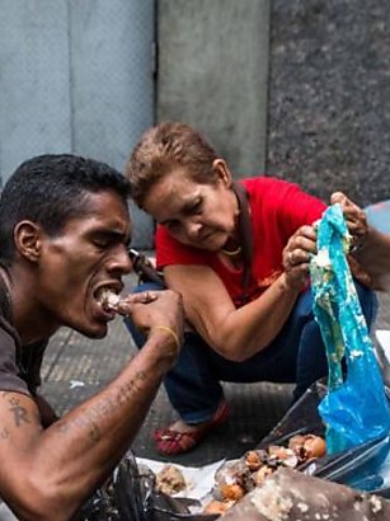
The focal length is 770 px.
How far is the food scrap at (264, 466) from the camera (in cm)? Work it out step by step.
Edges: (204, 506), (325, 443)
True span ≈ 34.8 cm
Apparent span = sqrt((325 - 204)^2 + (506 - 443)^2) = 136 px
Distance = focal length * true span / apparent span = 770 * 34.8 / 136 = 197.0 cm
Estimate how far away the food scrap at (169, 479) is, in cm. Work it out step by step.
Edges: (156, 479), (185, 479)
True span ≈ 8.3 cm
Apparent span = 185 - 156 = 29 px
Distance = focal length * true span / apparent span = 770 * 8.3 / 29 = 220.4 cm
